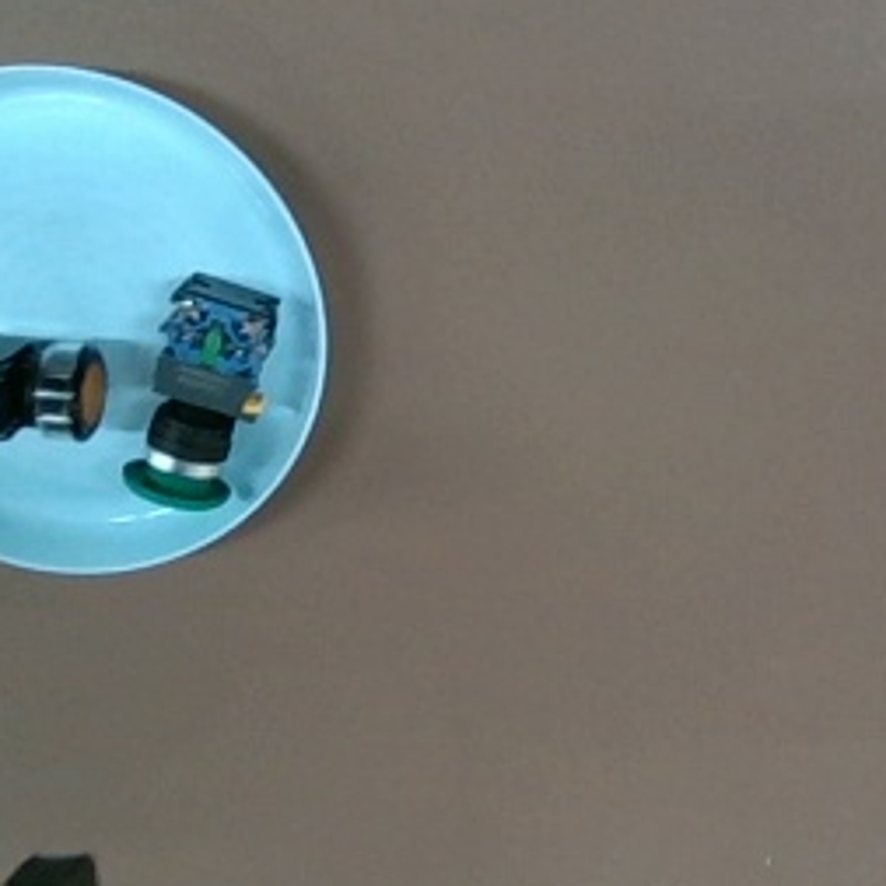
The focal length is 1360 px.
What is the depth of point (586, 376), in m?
0.504
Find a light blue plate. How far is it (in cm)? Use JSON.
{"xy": [19, 197], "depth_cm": 47.7}
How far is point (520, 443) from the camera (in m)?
0.511
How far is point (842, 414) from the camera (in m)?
0.511
